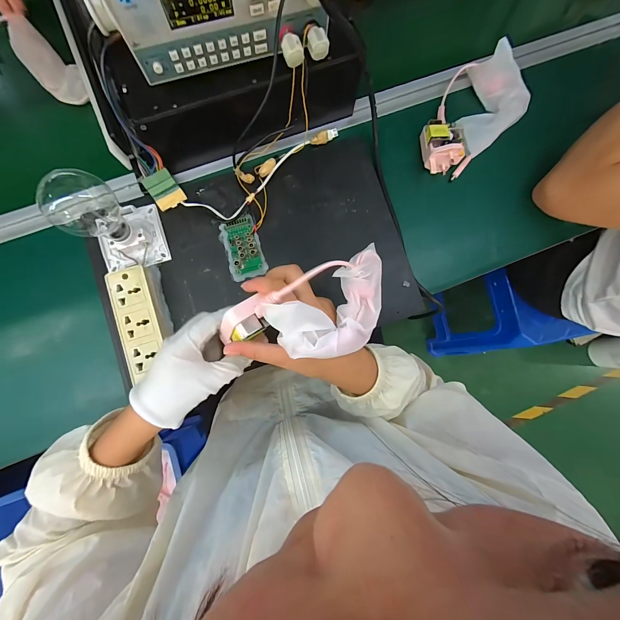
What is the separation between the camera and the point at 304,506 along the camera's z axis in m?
0.24

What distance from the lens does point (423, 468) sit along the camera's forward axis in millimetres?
241

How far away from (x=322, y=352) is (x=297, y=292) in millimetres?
61

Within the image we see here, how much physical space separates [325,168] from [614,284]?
587 millimetres

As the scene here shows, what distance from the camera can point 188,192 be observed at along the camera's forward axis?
40.9 cm

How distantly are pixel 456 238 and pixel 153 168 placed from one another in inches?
18.50

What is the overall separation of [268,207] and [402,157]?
0.779 feet

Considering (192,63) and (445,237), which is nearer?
(192,63)

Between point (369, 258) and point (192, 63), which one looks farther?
point (192, 63)

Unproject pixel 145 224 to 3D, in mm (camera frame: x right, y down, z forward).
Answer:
(-240, -125, 397)

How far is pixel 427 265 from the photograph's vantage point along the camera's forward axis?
44.2cm

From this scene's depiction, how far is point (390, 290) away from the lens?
0.41 m

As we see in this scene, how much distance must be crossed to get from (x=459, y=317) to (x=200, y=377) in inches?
48.81

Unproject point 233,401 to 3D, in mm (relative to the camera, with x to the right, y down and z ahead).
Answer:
(-130, 155, 463)

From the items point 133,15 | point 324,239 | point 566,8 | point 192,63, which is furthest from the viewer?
point 566,8

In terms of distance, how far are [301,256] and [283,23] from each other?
0.845 feet

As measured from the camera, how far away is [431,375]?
0.38 metres

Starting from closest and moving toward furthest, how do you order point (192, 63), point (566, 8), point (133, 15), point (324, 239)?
point (133, 15), point (192, 63), point (324, 239), point (566, 8)

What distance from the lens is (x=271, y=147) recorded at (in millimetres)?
423

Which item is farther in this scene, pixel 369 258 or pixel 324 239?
pixel 324 239

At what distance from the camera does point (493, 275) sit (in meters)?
0.80

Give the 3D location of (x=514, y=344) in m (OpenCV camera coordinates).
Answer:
(0.583, 0.097, 0.778)

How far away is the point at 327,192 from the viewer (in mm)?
425
